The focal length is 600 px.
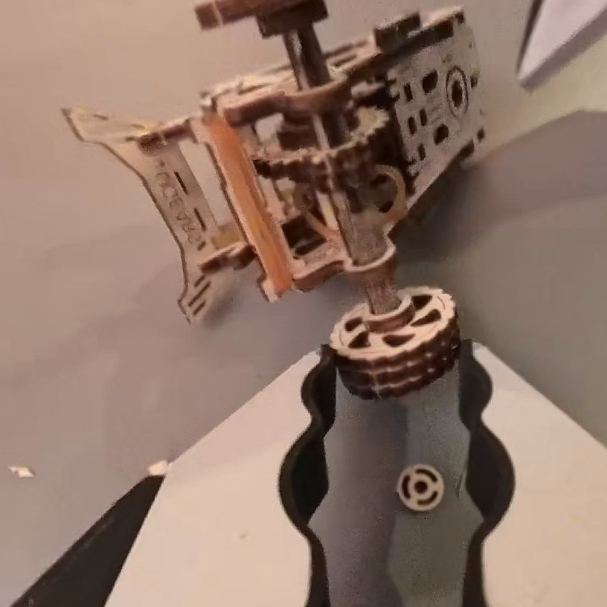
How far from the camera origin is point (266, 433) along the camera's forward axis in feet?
0.336

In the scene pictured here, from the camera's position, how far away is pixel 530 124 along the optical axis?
215mm

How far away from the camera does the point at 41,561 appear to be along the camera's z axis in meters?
0.156

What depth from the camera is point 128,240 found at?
20.0 centimetres

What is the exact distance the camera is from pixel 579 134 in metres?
0.212

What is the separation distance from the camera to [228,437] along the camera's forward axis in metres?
0.102

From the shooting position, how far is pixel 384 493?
0.158 metres
